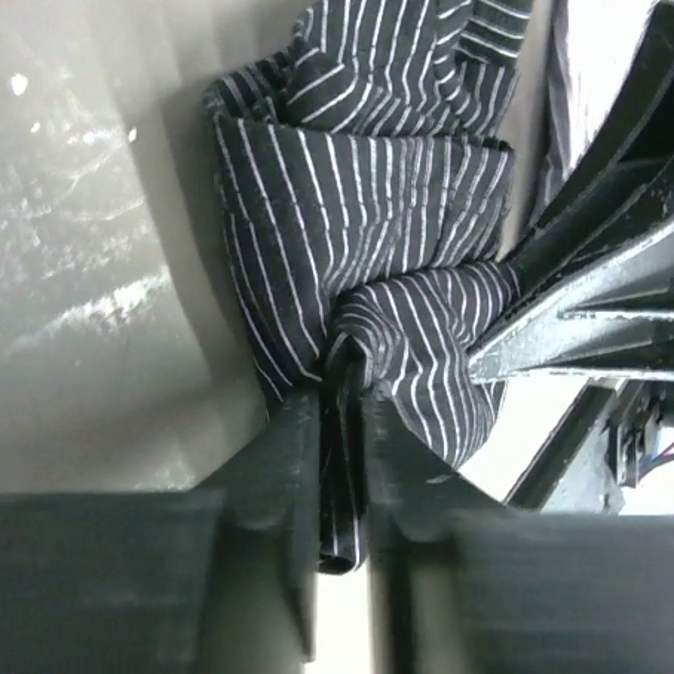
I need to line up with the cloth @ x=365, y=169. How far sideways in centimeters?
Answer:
Right: 0.5 cm
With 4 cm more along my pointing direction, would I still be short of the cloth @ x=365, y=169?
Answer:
No
